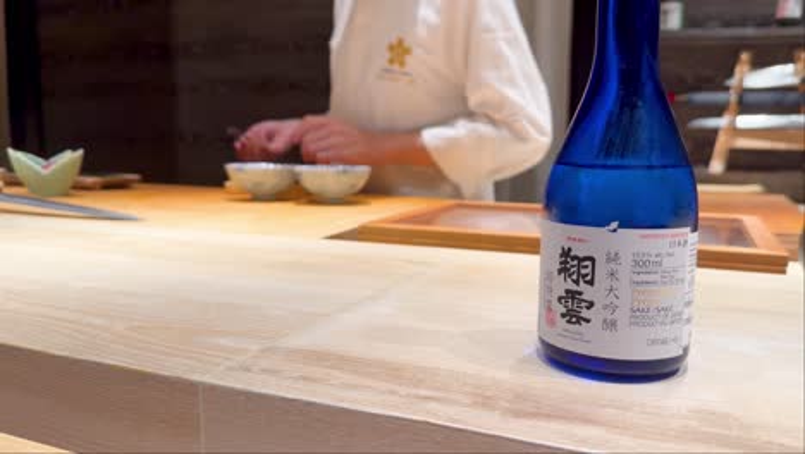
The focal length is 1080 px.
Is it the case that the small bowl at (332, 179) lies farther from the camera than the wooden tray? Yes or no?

yes

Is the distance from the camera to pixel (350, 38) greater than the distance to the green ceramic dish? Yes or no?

yes

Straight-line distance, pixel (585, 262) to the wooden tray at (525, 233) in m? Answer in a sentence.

The distance is about 0.37 metres.

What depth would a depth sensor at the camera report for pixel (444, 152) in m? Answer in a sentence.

It's about 1.88 metres away.

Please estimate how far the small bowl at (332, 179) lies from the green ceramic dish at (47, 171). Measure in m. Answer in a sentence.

It comes to 0.43 metres.

